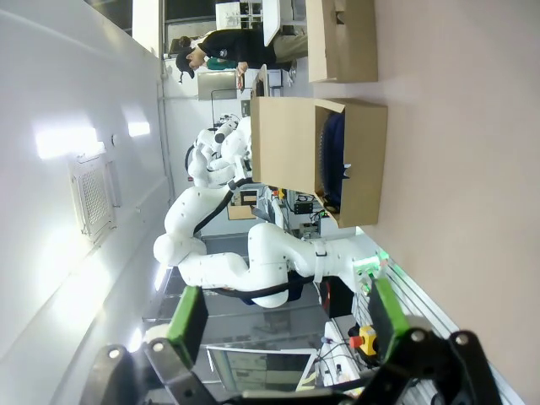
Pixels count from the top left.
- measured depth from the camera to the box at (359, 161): 0.5 m
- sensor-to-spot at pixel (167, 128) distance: 5.8 m
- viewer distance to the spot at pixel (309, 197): 2.5 m
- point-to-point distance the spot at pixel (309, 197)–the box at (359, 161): 2.0 m
